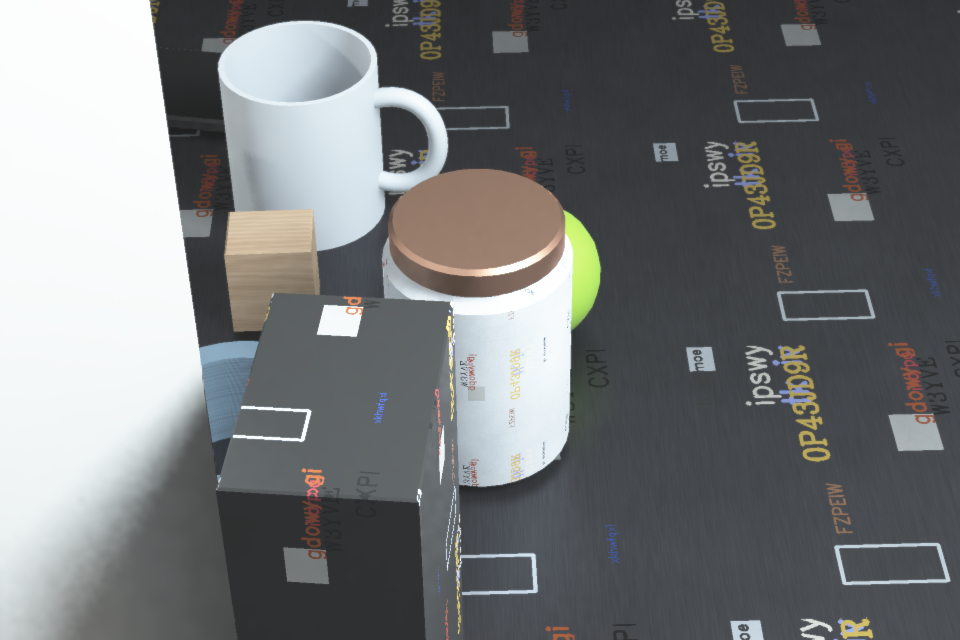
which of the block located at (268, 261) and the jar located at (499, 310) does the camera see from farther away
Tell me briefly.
The block is the more distant one.
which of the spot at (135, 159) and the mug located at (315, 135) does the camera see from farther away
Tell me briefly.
The mug located at (315, 135) is the more distant one.
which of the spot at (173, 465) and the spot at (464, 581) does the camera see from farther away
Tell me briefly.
The spot at (464, 581) is the more distant one.
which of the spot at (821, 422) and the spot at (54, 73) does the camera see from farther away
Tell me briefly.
The spot at (821, 422) is the more distant one.
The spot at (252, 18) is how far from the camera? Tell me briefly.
118 centimeters or so.
